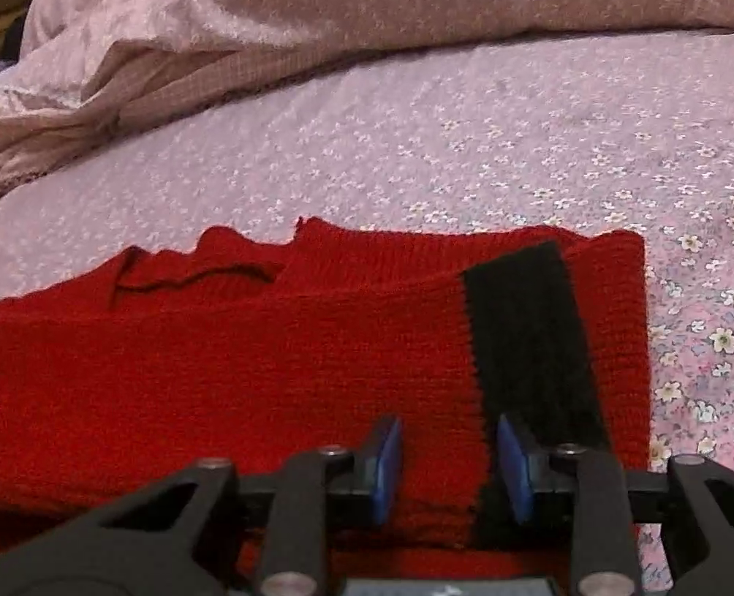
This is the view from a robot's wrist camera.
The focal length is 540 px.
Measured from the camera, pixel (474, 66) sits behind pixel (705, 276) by 12.3 inches.
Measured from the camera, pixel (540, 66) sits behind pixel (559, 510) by 15.3 inches.
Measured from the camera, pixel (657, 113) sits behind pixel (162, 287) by 2.1 inches.
